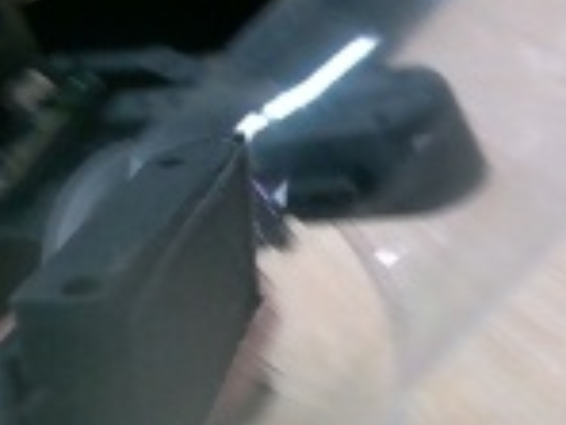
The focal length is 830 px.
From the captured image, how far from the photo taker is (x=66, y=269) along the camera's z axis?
75mm

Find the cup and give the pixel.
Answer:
(479, 59)

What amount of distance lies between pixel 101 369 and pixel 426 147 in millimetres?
85

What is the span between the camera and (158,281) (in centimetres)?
7.7

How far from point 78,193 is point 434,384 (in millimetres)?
188

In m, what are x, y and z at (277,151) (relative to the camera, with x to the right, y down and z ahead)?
(-0.001, -0.011, 0.153)

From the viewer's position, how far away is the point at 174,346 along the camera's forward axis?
0.081 metres

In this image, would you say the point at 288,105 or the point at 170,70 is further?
the point at 170,70

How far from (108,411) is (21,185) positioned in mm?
127

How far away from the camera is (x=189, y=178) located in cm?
9.0

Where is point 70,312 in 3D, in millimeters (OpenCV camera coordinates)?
(-16, 7, 70)

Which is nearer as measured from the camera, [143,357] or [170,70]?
[143,357]

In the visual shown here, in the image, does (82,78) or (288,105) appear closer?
(288,105)

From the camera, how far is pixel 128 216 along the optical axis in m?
0.083

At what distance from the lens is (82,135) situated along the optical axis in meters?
0.201

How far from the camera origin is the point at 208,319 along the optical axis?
89 mm

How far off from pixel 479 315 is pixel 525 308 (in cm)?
2.2

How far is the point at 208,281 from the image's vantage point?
0.088 meters
